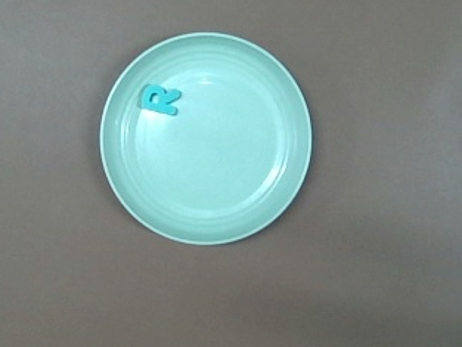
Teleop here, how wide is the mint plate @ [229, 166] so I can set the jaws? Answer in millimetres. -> 201 millimeters.
